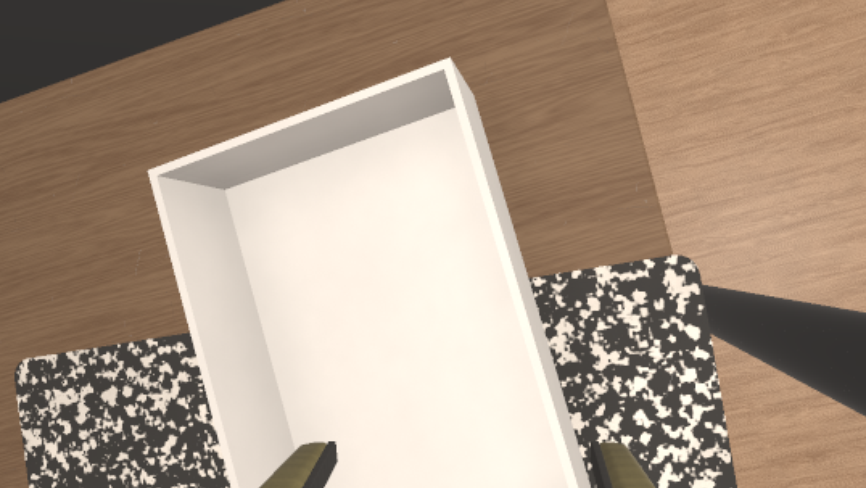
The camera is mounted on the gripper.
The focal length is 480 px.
(1) How much reach is still needed along the approach axis to get level with the bin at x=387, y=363?
A: 16.3cm
B: 9.2cm
Solution: A
(2) By how much should the gripper move forward to bring its tips level with the surface at x=470, y=266?
A: 26.7cm
B: 17.1cm
Solution: B
(3) Find: distance between gripper tips and the surface at x=222, y=430.
A: 19.6cm
B: 34.8cm
C: 61.9cm
Solution: A
